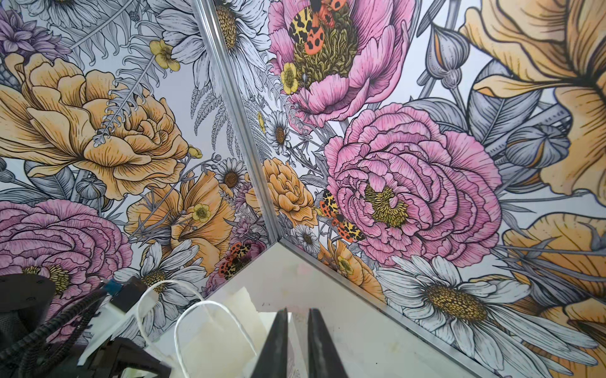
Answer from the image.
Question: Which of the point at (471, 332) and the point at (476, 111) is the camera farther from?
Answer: the point at (471, 332)

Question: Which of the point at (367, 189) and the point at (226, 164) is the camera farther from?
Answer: the point at (226, 164)

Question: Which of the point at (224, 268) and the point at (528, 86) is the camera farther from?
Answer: the point at (224, 268)

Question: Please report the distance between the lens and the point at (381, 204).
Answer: 45.4 centimetres

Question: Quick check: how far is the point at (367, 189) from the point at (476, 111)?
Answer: 22.1 centimetres

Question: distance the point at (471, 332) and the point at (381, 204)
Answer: 30.0 centimetres

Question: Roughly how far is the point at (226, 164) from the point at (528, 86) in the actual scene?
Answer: 69.1 centimetres

